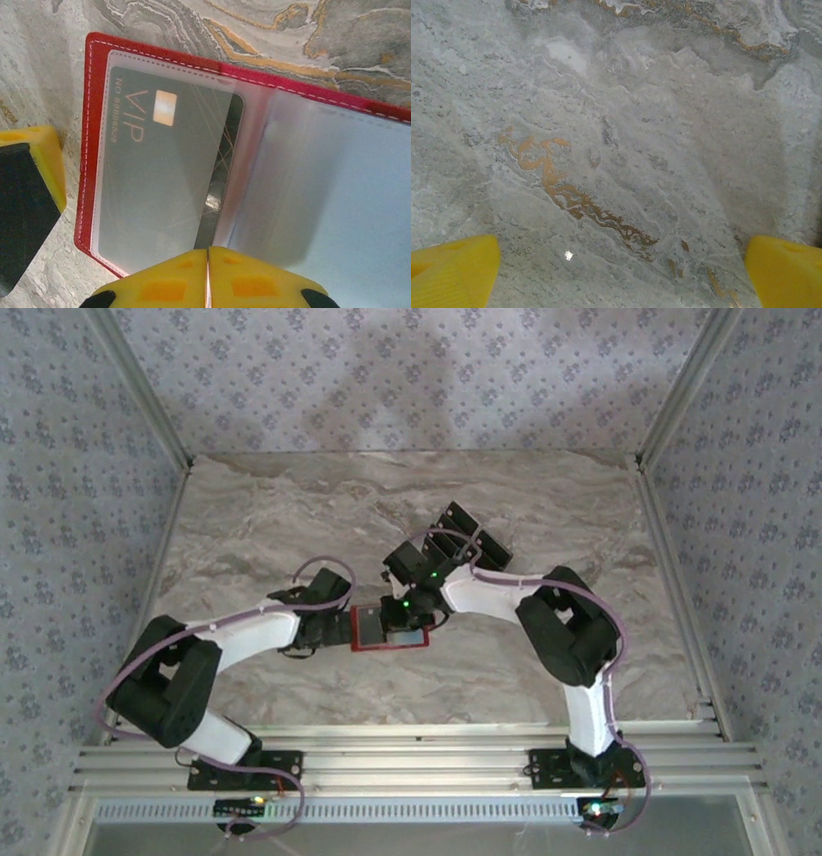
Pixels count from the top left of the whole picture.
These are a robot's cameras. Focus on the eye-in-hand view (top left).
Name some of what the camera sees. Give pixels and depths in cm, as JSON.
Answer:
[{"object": "open card holder", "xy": [190, 60], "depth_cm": 9.5}]

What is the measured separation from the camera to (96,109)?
0.12 meters

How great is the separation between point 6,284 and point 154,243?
5.6cm

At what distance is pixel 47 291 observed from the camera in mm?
178

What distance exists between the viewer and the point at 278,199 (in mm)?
90

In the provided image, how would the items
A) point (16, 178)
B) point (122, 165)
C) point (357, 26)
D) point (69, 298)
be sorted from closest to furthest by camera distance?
point (357, 26)
point (16, 178)
point (122, 165)
point (69, 298)

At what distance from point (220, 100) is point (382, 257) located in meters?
0.07

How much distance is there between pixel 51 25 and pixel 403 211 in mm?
153

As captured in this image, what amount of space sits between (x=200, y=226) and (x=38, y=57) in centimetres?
11.2

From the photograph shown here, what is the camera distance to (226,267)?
0.07 meters

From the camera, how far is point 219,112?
9.4 centimetres

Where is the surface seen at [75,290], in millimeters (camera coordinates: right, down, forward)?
(-77, 81, 162)

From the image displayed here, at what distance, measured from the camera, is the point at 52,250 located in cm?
16.4

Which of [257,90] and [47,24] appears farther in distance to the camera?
[47,24]

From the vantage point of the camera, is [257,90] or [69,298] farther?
[69,298]

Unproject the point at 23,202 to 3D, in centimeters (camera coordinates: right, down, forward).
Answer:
(-6.8, 1.8, 10.2)

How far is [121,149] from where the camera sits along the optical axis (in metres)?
0.12

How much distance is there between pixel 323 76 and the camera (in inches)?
3.10
